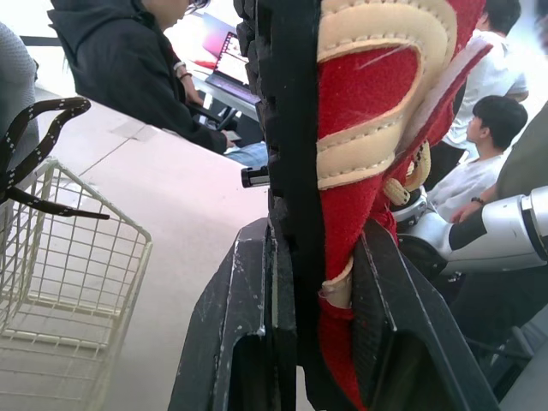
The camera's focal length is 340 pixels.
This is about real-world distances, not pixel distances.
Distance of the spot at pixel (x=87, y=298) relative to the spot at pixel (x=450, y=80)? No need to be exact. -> 30 cm
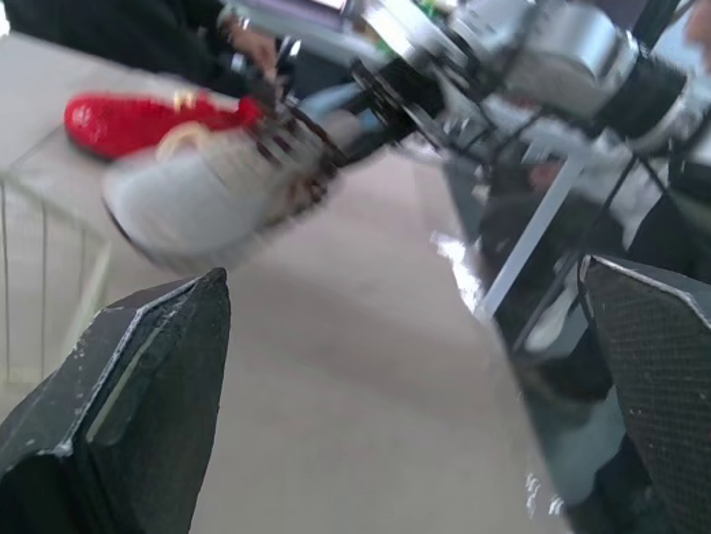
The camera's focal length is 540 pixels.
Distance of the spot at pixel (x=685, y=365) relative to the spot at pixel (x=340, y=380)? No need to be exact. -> 26 cm
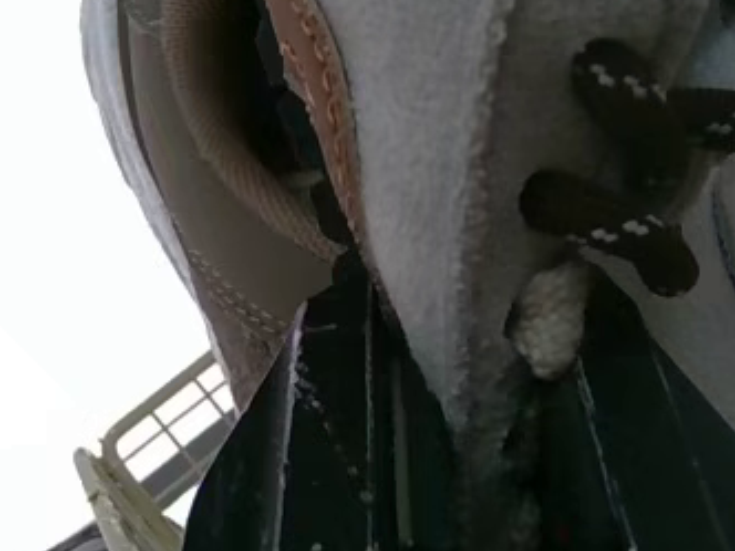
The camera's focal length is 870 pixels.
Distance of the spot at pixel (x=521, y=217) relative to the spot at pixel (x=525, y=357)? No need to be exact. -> 1 cm
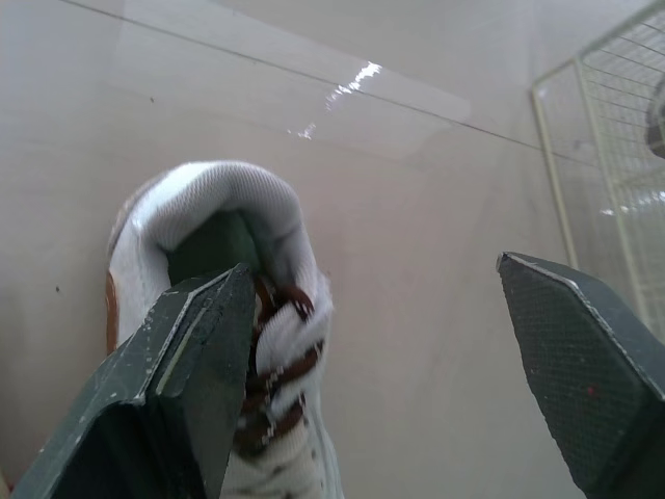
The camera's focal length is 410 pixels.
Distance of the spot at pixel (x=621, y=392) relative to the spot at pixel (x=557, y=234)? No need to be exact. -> 23 cm
